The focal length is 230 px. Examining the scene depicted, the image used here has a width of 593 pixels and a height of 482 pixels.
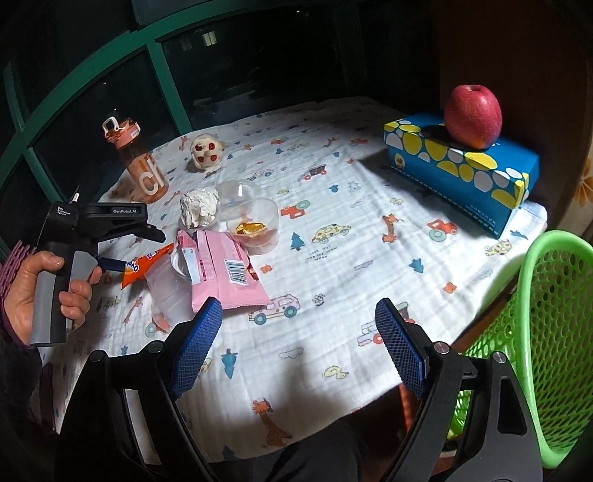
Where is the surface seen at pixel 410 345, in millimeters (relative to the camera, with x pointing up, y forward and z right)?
(-41, 74, 43)

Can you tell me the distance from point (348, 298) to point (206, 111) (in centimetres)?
68.6

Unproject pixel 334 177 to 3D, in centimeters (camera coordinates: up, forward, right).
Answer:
(10.3, 36.7, 6.0)

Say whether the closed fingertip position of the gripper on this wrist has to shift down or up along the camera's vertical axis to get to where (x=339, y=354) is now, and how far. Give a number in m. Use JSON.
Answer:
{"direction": "down", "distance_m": 0.061}

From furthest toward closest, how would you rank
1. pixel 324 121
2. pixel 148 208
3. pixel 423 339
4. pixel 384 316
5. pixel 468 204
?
pixel 324 121, pixel 148 208, pixel 468 204, pixel 384 316, pixel 423 339

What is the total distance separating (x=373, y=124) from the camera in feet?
1.648

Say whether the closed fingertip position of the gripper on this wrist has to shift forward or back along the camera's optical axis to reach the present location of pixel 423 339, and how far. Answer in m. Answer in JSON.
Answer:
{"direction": "back", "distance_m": 0.054}

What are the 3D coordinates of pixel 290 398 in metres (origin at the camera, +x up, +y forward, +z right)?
(-0.130, 0.155, -0.007)

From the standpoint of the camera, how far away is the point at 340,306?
0.686 ft

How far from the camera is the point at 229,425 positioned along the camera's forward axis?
0.142 metres

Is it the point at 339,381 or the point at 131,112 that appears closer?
the point at 339,381

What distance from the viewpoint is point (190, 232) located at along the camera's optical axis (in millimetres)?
293

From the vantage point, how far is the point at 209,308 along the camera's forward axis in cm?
10.2

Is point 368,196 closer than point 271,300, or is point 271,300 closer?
point 271,300

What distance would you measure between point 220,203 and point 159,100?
0.516 metres

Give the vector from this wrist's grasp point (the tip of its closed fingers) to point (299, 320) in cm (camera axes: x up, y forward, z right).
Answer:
(-4.1, 8.1, 0.0)

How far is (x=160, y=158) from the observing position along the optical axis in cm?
59.2

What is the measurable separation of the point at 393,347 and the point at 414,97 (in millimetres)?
689

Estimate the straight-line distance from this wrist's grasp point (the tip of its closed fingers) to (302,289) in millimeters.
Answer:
107

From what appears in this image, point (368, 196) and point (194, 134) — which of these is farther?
point (194, 134)

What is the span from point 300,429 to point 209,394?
91mm

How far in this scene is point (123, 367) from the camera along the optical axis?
0.056 m

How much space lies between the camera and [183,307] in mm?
216

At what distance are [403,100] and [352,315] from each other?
0.673m

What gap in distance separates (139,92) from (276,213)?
0.619 metres

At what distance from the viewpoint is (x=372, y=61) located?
1.896 ft

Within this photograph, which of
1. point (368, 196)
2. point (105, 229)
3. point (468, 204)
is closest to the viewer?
point (105, 229)
